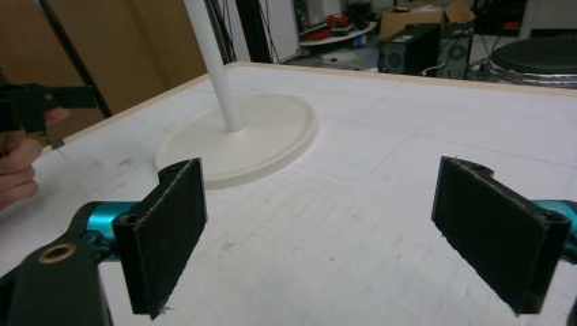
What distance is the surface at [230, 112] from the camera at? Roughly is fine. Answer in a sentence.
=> Its depth is about 36 centimeters.
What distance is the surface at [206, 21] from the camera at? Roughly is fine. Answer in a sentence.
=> Its depth is about 31 centimeters.
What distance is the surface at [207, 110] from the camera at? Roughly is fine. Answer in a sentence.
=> Its depth is about 46 centimeters.
